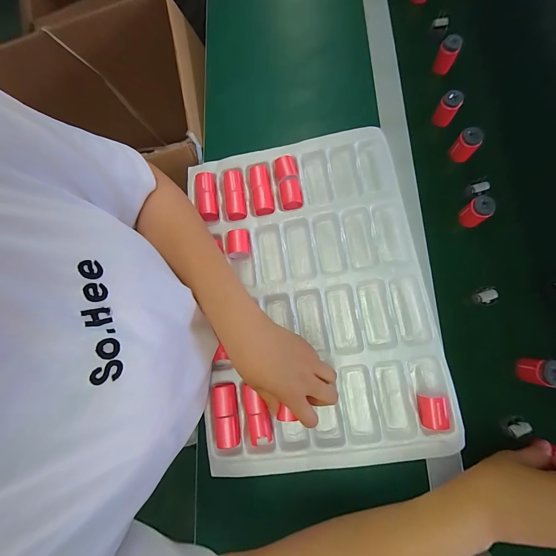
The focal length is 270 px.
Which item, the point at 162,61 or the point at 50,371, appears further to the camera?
the point at 162,61

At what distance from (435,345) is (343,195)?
24.1 centimetres

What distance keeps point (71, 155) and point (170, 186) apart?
113 millimetres

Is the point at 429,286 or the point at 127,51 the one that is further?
the point at 127,51

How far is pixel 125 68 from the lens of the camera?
1.929 feet

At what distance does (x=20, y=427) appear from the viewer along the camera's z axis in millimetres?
164

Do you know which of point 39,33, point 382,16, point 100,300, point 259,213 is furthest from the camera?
point 39,33

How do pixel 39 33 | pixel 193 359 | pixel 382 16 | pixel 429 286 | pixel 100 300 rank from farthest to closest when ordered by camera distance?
1. pixel 39 33
2. pixel 382 16
3. pixel 429 286
4. pixel 193 359
5. pixel 100 300

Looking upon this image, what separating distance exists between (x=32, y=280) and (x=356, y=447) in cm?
36.5

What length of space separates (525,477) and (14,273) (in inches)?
18.28

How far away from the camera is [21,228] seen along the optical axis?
0.17 meters

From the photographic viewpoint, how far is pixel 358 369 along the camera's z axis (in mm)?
366

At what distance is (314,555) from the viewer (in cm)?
26.7

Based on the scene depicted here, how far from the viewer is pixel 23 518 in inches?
6.15

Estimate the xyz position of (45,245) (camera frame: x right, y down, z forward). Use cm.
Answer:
(-15.5, -2.1, 18.1)

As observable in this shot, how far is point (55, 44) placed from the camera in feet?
1.82

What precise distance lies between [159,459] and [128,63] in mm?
742

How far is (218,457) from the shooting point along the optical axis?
13.87 inches

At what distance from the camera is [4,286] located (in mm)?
163

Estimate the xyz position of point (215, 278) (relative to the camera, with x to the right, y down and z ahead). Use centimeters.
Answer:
(-7.3, 0.1, 31.5)

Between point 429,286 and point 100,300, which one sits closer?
point 100,300

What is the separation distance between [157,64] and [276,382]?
2.269 feet

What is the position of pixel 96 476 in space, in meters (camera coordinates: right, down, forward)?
(-0.127, 0.139, 0.191)
